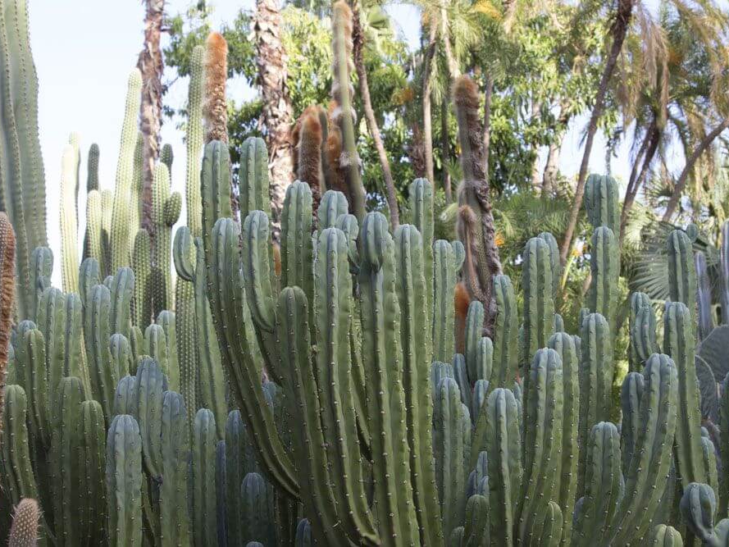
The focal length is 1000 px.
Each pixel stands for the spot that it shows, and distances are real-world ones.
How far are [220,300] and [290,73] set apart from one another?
1450 centimetres

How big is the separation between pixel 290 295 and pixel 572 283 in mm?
14438

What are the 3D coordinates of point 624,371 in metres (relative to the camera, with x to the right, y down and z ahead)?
(4.01, 1.52, 15.36)

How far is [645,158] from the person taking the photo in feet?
55.0

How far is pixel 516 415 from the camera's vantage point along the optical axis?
3548mm

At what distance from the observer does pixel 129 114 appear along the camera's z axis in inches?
327

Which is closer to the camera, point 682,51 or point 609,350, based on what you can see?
point 609,350

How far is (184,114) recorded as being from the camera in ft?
68.7

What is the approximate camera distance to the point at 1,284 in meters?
3.26

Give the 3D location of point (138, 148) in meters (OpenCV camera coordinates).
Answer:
(-1.87, -1.03, 8.23)

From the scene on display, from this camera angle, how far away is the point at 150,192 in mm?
9294

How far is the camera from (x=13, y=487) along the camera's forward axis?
435cm

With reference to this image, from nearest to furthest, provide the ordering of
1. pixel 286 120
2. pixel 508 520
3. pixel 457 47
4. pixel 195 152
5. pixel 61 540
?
pixel 508 520
pixel 61 540
pixel 195 152
pixel 286 120
pixel 457 47

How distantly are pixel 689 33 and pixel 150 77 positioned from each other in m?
9.41

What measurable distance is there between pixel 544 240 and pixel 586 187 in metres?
0.51

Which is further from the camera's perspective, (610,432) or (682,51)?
(682,51)

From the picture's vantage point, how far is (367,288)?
3504mm

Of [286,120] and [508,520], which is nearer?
[508,520]

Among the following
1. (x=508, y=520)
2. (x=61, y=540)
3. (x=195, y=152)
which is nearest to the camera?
(x=508, y=520)

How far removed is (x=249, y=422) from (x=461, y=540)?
3.17 ft

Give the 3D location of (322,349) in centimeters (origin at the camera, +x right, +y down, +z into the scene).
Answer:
(-15, 27, 351)

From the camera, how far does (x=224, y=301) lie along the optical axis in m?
3.96

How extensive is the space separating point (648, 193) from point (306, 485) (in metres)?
16.1
